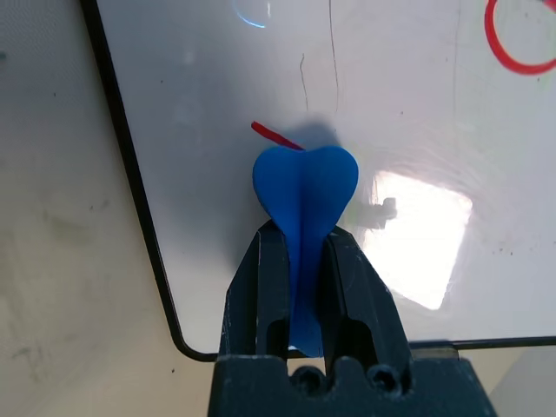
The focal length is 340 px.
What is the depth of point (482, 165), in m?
0.128
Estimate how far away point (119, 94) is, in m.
0.114
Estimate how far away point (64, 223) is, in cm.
11.8
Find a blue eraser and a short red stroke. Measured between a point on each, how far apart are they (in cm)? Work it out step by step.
Blue eraser: at (304, 187), depth ≈ 10.8 cm
Short red stroke: at (274, 135), depth ≈ 12.1 cm
Gap across the image ≈ 2.1 cm
Depth gap = 12.1 - 10.8 = 1.3 cm
Distance = √(gap across the image² + depth gap²) = √(2.1² + 1.3²) = 2.5 cm
